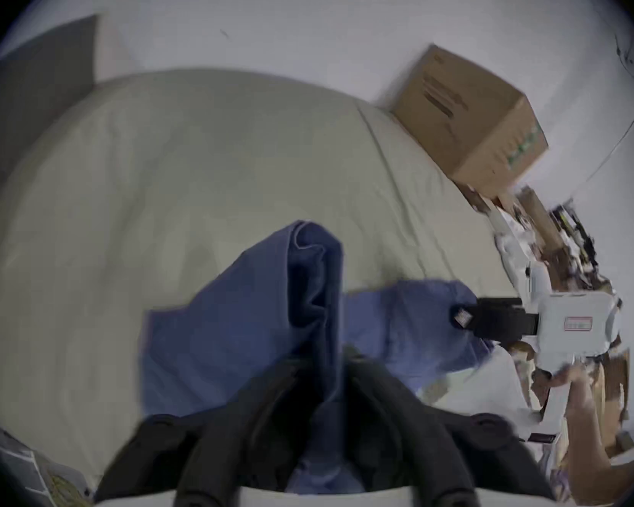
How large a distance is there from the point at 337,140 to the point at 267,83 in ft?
1.472

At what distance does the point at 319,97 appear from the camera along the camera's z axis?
716mm

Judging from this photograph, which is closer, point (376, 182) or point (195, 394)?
point (195, 394)

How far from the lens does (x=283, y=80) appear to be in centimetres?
73.5

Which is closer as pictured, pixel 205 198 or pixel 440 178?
pixel 205 198

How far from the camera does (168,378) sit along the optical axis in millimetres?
150

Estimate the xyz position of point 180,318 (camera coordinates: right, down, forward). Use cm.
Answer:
(-13.5, 6.4, 18.1)

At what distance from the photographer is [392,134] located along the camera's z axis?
74.0 cm

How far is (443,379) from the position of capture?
0.261 m

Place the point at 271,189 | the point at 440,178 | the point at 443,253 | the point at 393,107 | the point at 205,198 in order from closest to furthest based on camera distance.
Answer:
the point at 205,198, the point at 271,189, the point at 443,253, the point at 440,178, the point at 393,107

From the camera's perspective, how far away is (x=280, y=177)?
0.360 m

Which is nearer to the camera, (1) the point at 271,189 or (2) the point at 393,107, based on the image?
(1) the point at 271,189

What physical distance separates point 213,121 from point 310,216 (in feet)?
1.105

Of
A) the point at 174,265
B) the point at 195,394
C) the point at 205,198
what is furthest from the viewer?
the point at 205,198

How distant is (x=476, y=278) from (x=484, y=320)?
28.5 centimetres

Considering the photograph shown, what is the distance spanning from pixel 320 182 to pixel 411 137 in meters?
0.732

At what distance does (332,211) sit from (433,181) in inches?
18.68

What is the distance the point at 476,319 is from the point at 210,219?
37.0 cm

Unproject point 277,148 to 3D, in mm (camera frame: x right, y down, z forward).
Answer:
(-81, -213, 407)

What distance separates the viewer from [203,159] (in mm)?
324

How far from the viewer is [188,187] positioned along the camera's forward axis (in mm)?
283

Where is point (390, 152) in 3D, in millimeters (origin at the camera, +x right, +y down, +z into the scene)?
(228, -319, 611)

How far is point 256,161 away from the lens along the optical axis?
36.5 centimetres
